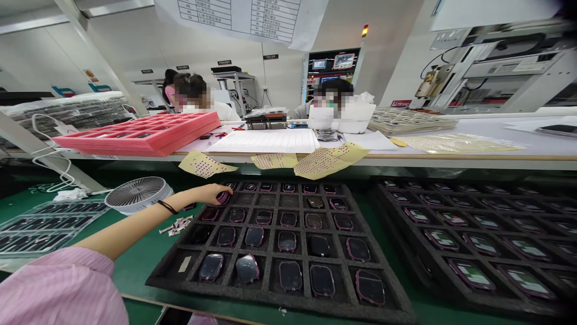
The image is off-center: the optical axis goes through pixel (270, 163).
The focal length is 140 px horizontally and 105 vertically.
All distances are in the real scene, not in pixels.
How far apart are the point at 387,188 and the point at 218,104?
1.308 m

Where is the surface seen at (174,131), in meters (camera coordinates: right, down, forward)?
(-0.275, -0.122, 0.412)

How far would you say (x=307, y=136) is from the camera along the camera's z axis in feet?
1.483

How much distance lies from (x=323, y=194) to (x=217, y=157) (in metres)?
0.353

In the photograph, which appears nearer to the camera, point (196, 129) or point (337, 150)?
point (337, 150)

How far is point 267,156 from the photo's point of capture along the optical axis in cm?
38.8

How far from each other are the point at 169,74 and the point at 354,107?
8.083 feet

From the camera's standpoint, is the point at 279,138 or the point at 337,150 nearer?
the point at 337,150

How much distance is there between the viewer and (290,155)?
1.221 ft

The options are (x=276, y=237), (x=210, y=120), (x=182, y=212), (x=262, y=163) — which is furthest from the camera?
(x=210, y=120)

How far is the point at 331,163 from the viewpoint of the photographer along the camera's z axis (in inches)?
14.81

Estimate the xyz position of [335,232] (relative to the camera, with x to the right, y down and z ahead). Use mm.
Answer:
(147, 206, 324)

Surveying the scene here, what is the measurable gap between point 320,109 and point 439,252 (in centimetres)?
55.6

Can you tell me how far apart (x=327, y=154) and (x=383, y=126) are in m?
0.266

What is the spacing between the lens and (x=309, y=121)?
544 millimetres

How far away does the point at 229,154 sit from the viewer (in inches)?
15.92

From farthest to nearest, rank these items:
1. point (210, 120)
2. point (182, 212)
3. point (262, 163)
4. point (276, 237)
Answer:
point (210, 120), point (182, 212), point (262, 163), point (276, 237)

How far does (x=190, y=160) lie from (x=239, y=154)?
17.1 centimetres

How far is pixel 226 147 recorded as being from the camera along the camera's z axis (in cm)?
41.4

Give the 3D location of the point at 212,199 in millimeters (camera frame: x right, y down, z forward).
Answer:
(-156, 128, 390)

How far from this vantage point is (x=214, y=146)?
1.400ft

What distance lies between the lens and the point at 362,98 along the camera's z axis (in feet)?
1.256
